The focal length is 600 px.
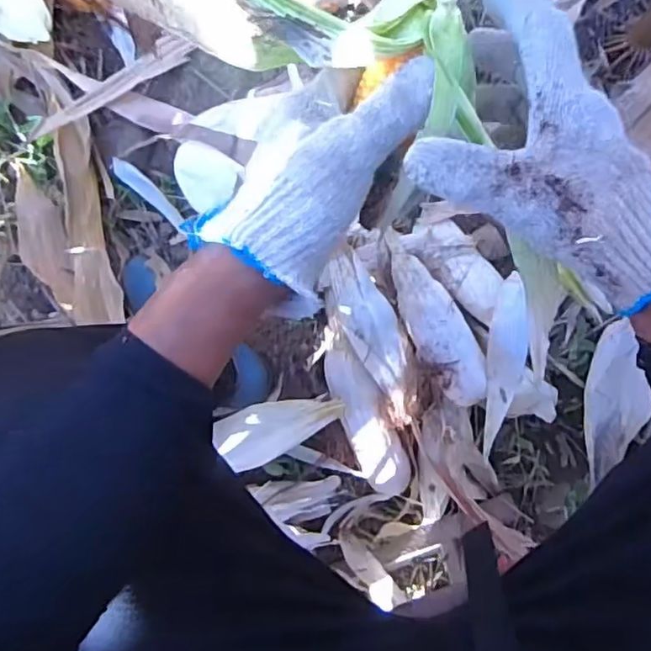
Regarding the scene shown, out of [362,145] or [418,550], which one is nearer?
[362,145]

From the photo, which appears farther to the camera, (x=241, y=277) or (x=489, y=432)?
(x=489, y=432)

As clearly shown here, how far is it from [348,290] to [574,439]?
0.308 metres

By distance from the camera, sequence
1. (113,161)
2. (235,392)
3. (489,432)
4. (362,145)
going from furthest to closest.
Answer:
(113,161), (235,392), (489,432), (362,145)

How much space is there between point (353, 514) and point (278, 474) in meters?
0.101

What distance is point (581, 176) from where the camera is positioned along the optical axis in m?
0.260

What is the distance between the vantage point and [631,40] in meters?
0.665

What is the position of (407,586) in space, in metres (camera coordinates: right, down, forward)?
(0.100, 0.312, 0.717)

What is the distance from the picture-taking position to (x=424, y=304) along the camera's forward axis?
62.9 centimetres

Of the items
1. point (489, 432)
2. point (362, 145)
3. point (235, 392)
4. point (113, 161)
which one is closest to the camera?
point (362, 145)

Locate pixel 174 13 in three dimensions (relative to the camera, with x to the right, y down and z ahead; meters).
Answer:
(-0.075, -0.157, 0.311)

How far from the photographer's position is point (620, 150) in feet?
0.851

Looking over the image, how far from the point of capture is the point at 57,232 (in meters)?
0.825

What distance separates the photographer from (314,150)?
28.1 centimetres

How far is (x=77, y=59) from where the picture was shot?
81.9 cm

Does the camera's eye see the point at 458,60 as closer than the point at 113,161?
Yes

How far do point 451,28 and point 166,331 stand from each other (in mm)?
201

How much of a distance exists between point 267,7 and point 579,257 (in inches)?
7.03

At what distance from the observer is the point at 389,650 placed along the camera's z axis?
0.434 metres

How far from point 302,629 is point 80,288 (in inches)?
19.79

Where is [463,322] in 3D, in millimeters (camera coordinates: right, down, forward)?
(149, -3, 635)

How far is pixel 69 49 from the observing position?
0.811 metres

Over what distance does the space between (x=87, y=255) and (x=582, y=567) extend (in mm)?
634
